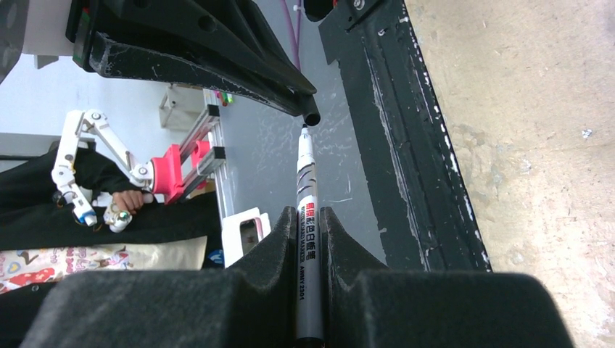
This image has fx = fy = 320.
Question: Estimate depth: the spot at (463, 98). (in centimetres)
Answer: About 29.4 centimeters.

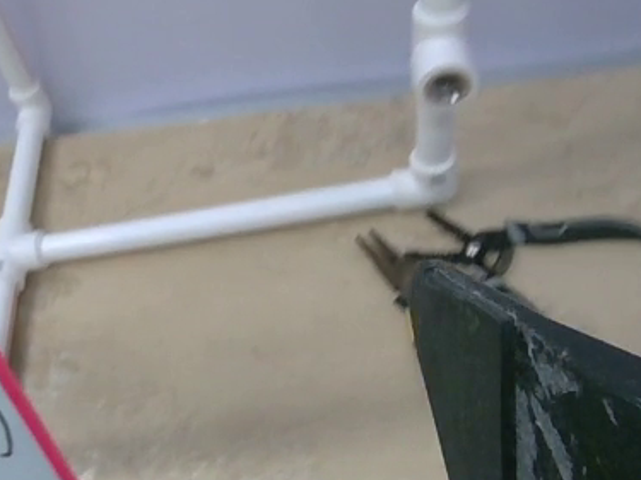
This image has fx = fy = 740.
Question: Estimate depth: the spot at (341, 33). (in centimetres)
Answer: About 68.3 centimeters.

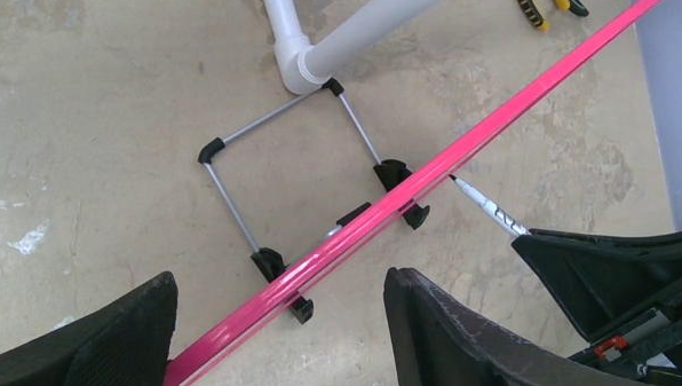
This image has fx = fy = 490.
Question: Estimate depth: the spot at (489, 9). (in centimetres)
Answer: About 58.5 centimeters.

